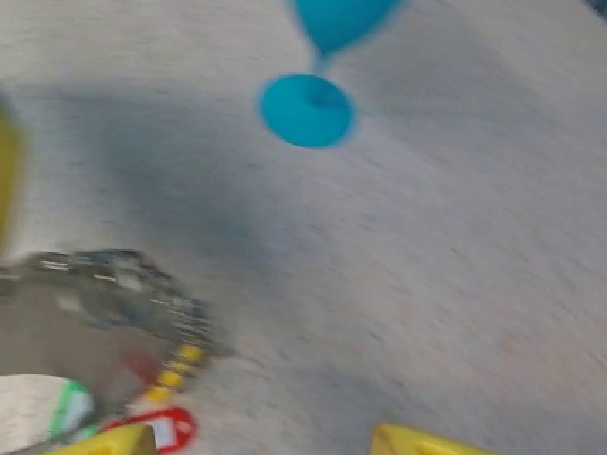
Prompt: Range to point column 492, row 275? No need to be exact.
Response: 38 centimeters.

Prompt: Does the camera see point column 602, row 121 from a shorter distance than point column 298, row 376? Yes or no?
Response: No.

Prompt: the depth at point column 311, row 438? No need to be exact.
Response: 29 centimeters.

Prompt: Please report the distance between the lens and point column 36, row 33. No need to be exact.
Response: 41 centimeters.

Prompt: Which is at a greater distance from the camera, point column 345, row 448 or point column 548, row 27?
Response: Point column 548, row 27.

